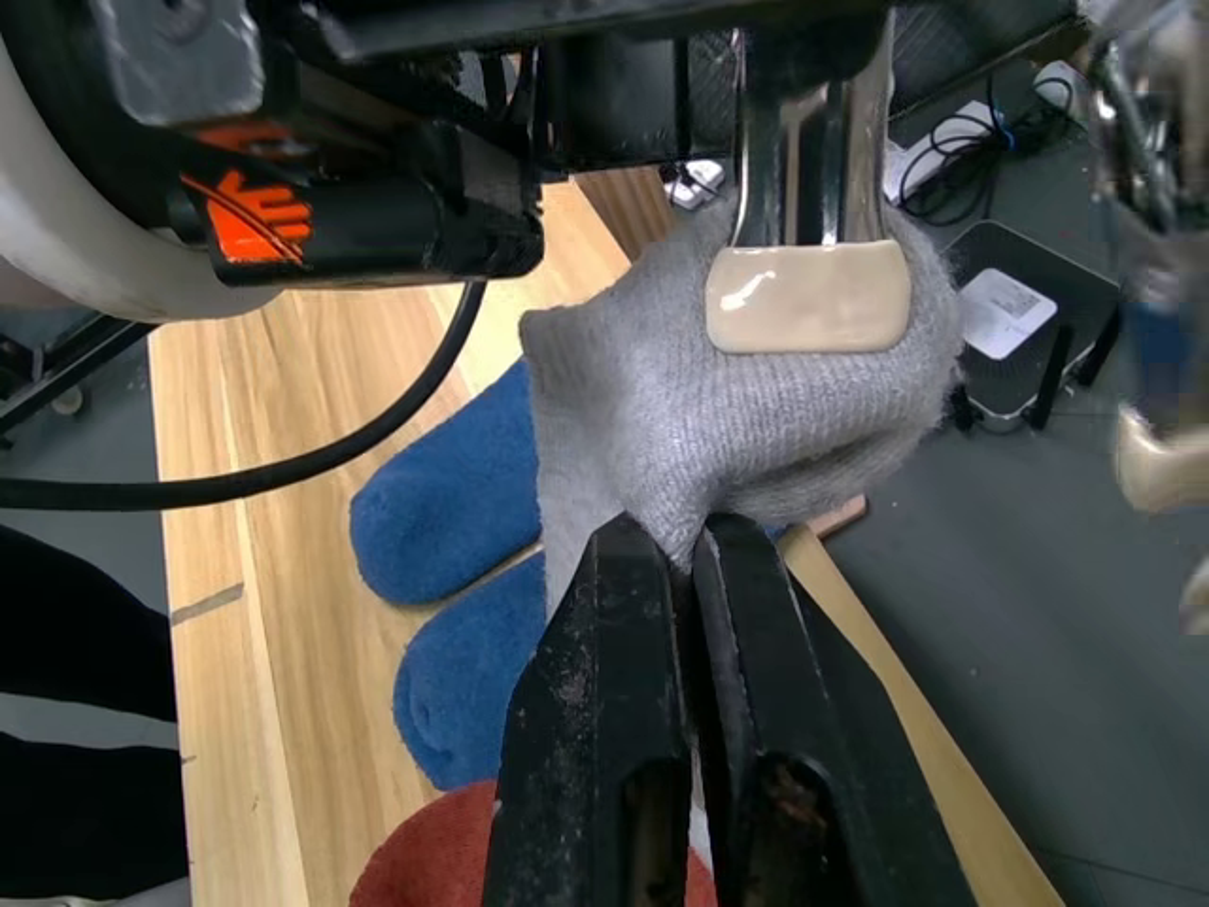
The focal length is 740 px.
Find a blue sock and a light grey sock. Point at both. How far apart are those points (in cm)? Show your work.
Blue sock: pixel (446, 511), depth ≈ 32.8 cm
Light grey sock: pixel (669, 429), depth ≈ 8.8 cm
Difference in the image plane ≈ 8.4 cm
Depth difference = 32.8 − 8.8 = 24.0 cm
Straight-line distance = √(difference in the image plane² + depth difference²) = √(8.4² + 24.0²) = 25.4 cm
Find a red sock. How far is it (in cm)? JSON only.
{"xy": [429, 864], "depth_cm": 24.9}
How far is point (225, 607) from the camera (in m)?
0.358
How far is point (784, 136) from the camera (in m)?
0.079
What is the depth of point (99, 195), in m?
0.091
